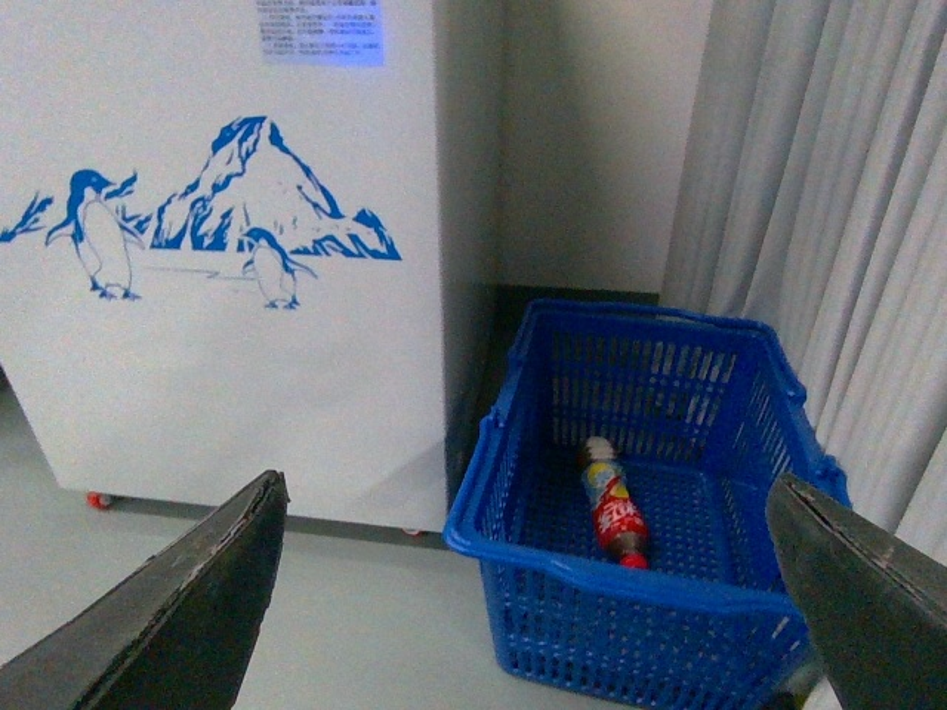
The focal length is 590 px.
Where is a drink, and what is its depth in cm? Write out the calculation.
Pixel: (613, 503)
Opposite edges: (592, 513), (631, 498)
Apparent span = √((631 - 592)² + (513 - 498)²) = 42 px
True span ≈ 5.3 cm
Depth = focal length · true span / apparent span = 590 · 5.3 / 42 = 74.5 cm
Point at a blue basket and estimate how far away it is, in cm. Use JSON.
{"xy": [650, 623], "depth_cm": 51.2}
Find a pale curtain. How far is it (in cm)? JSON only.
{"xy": [830, 224], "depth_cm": 51.5}
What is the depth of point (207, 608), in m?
0.076
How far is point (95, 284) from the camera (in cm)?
57.9
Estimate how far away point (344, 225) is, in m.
0.519
